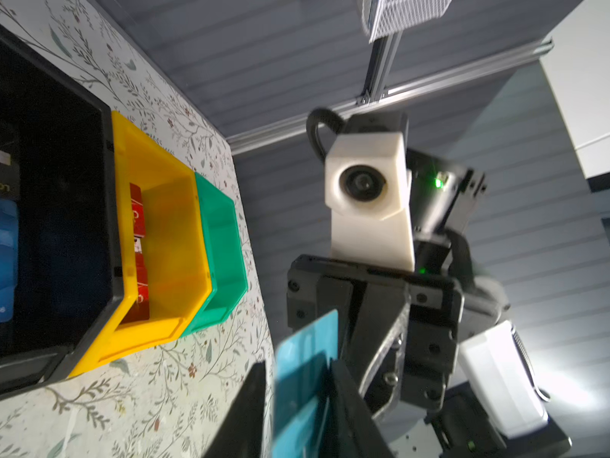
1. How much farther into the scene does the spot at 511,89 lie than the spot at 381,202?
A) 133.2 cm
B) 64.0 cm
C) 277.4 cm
B
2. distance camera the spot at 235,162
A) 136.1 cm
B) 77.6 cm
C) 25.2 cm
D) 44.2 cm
B
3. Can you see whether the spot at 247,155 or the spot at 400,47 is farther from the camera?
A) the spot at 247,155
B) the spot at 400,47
A
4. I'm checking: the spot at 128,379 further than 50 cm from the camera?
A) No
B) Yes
A
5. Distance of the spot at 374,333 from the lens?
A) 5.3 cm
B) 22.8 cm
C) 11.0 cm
C
